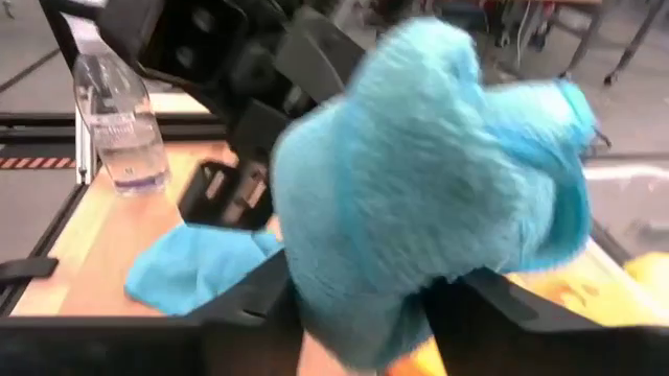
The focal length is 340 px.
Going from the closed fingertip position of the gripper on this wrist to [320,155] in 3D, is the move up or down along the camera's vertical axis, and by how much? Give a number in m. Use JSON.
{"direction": "up", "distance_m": 0.026}

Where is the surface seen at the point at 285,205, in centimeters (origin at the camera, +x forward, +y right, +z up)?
(7.8, -1.2, -0.4)

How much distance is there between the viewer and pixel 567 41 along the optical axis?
380.1 cm

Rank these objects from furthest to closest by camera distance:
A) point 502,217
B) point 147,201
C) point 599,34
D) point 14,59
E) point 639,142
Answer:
point 599,34, point 14,59, point 639,142, point 147,201, point 502,217

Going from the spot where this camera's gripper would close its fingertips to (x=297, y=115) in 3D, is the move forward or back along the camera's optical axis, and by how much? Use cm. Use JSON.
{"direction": "forward", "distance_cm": 4.3}

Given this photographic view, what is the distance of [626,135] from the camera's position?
2.42 metres

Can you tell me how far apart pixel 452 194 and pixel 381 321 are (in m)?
0.04

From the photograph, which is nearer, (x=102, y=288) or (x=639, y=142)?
(x=102, y=288)

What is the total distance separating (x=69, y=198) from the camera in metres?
0.47

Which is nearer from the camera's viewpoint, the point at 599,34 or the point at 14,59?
the point at 14,59

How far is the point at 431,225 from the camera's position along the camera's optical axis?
0.234ft

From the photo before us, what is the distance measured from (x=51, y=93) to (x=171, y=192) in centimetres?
274.6

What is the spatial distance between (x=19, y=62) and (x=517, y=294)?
3863 millimetres

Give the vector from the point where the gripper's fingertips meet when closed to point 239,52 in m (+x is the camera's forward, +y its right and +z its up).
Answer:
(0.047, -0.056, 0.082)

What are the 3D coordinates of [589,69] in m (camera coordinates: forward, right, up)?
(3.314, 2.497, 1.189)

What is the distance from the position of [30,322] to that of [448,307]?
76mm

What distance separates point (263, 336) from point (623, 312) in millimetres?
357

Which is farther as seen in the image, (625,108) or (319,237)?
(625,108)

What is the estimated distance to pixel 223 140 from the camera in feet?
1.99

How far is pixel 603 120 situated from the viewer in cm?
256.7

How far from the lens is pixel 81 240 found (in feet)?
1.37

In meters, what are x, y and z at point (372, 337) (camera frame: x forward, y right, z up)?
(0.087, 0.009, -0.038)

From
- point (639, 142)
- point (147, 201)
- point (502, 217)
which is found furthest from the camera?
point (639, 142)

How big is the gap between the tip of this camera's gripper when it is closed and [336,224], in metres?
0.04

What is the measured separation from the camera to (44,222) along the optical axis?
43.8 cm

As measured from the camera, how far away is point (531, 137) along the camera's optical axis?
7.1 centimetres

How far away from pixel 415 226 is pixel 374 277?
0.01 metres
